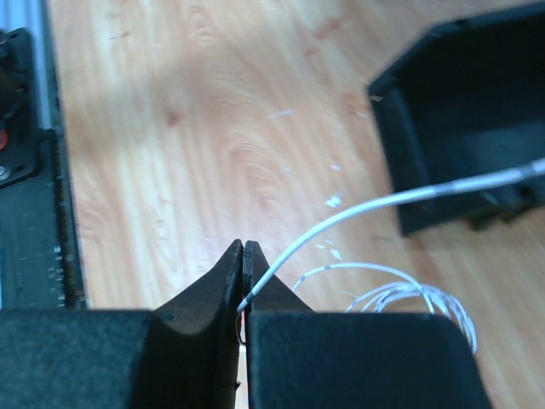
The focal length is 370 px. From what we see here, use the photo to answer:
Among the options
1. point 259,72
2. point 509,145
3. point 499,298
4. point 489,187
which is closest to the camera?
point 489,187

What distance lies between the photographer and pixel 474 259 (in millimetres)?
259

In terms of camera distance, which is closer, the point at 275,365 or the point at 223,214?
the point at 275,365

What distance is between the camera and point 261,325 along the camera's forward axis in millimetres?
34

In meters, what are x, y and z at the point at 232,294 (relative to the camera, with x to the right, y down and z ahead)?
(-0.010, 0.022, 0.091)

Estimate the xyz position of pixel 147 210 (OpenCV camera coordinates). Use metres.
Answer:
(-0.112, 0.005, 0.324)

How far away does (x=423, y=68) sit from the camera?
255 mm

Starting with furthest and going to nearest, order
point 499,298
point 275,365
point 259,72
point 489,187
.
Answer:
1. point 259,72
2. point 499,298
3. point 489,187
4. point 275,365

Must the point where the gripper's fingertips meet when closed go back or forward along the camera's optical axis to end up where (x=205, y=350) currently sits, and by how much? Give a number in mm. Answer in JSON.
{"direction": "back", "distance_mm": 102}

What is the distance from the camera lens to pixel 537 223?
0.257 meters

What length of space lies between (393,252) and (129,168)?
24.4cm

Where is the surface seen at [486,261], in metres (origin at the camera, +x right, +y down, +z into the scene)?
(0.148, 0.039, 0.257)

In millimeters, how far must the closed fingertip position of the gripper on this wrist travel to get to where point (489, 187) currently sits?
137

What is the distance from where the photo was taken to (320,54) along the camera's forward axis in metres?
0.334

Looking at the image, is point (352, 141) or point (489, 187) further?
point (352, 141)

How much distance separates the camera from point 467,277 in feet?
0.841

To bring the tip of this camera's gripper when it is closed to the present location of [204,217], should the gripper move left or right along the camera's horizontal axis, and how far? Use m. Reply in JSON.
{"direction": "left", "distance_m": 0.047}

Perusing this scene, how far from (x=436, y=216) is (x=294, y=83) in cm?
17.8

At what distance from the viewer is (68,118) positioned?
0.375m

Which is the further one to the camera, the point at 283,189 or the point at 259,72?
the point at 259,72

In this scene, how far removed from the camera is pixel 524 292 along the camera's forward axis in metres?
0.247

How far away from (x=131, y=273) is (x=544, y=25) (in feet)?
1.130

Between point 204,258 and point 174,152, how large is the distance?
0.105 m

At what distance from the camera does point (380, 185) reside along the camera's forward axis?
287 millimetres

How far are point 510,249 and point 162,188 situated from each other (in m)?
0.276

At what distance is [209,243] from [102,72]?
0.763 ft

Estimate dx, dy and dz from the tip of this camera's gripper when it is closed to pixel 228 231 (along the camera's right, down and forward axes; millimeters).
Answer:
(-26, 3, 153)
